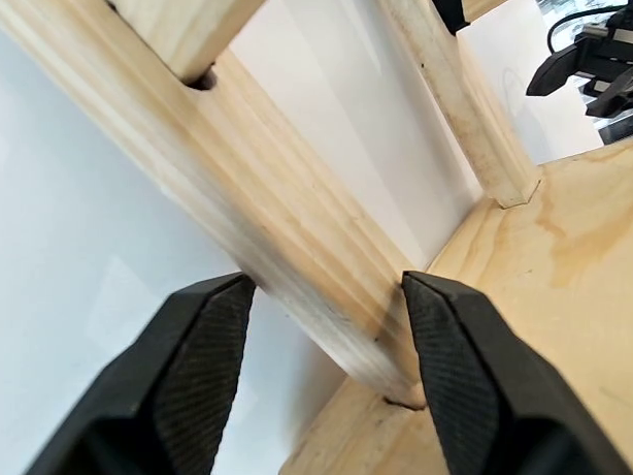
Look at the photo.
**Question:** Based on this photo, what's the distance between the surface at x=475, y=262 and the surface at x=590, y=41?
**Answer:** 23.6 cm.

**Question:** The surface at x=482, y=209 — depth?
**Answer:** 21.6 cm.

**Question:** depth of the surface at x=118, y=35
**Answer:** 6.8 cm.

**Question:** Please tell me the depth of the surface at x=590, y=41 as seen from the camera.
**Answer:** 25.3 cm.

